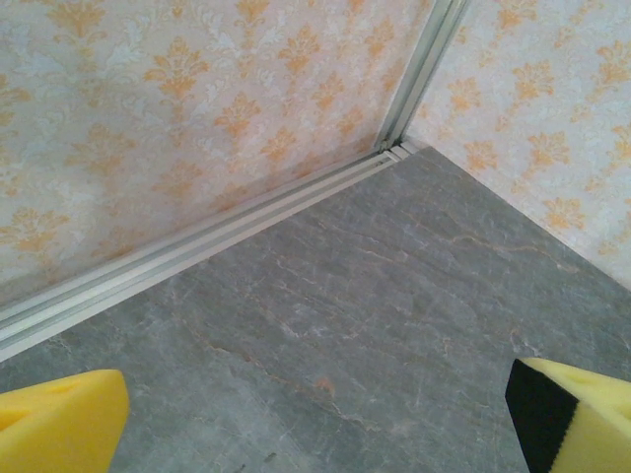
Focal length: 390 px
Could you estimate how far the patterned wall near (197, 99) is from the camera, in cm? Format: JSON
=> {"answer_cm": 36.1}
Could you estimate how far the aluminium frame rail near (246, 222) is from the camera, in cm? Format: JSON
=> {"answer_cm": 45.8}
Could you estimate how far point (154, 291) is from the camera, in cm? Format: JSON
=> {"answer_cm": 36.1}
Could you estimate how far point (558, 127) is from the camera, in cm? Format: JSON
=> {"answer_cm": 51.0}
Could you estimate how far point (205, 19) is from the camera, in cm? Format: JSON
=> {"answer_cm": 31.2}
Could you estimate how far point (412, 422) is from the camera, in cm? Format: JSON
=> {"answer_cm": 33.7}
